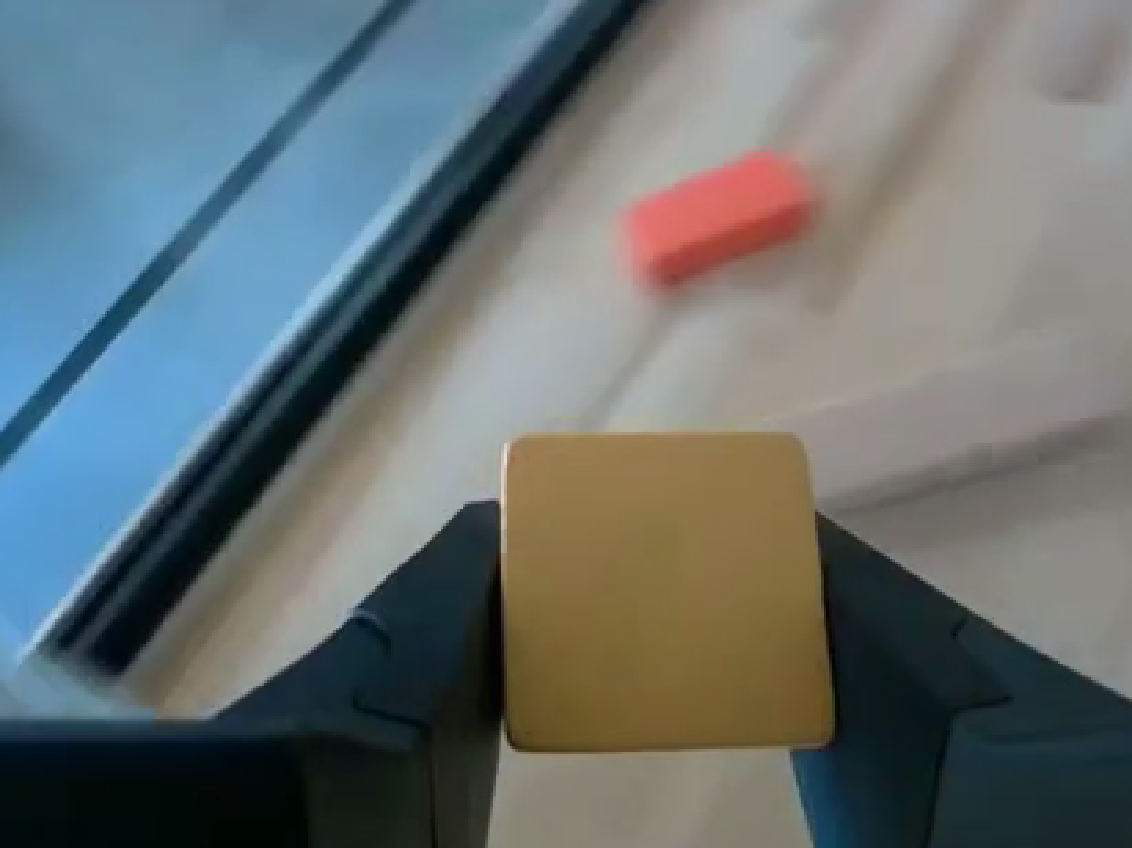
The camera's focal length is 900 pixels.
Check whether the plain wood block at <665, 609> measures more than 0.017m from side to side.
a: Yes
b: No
a
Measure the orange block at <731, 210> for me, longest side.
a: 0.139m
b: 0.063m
b
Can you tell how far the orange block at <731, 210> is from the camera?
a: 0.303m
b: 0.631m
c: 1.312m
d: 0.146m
a
